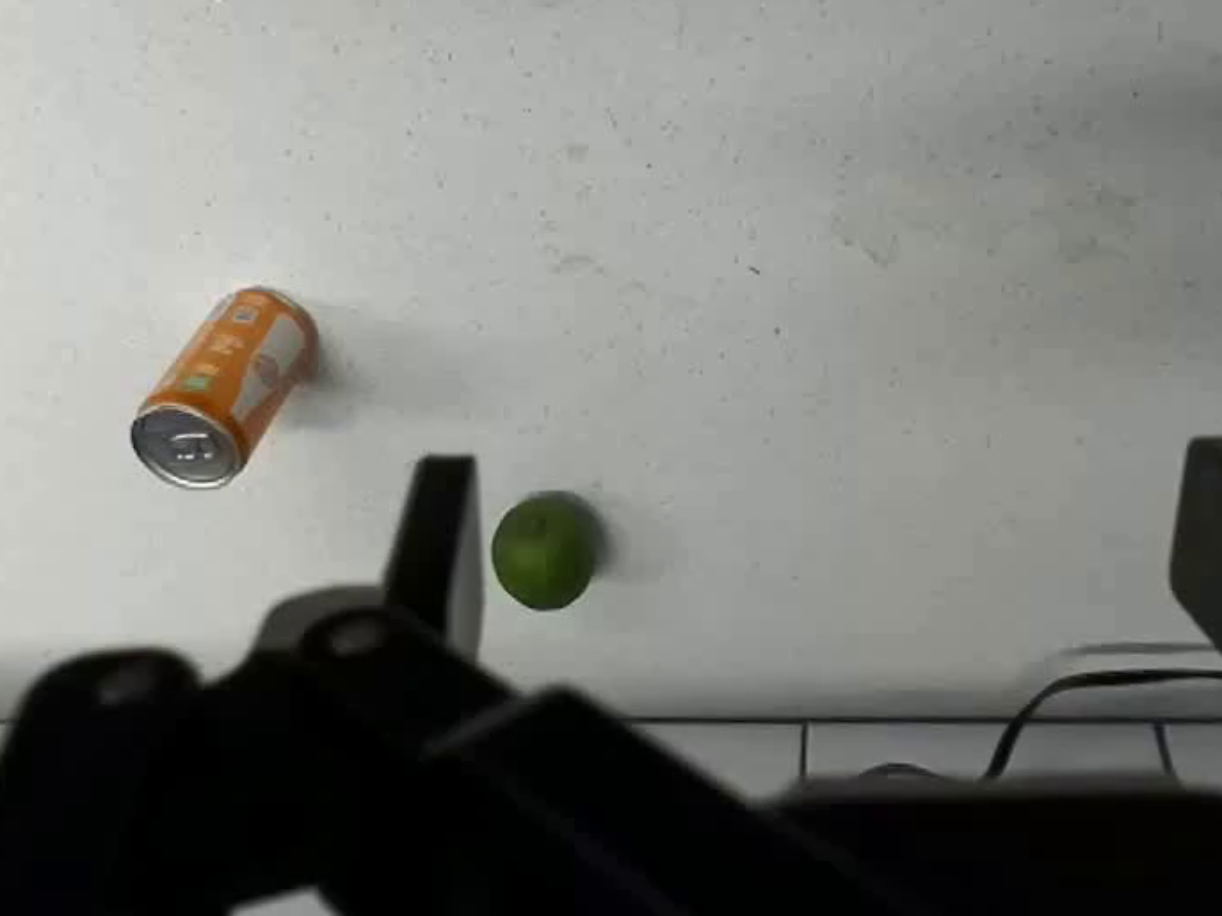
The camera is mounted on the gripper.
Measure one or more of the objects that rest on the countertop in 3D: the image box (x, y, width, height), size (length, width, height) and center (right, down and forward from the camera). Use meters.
orange soda can: [130, 286, 188, 201], [0.055, 0.051, 0.107], [-0.191, -0.042, 0.650] m

